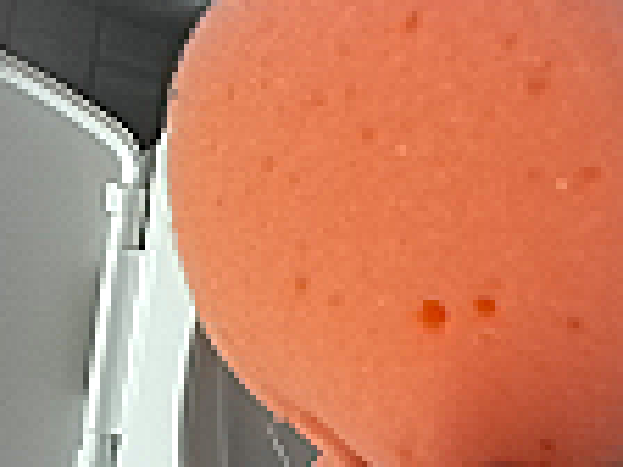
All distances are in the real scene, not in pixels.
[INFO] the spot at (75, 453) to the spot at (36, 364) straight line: 7.2 cm
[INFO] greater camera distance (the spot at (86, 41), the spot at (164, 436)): the spot at (86, 41)
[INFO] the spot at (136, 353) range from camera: 33.2 cm
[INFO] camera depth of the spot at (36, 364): 34.0 cm
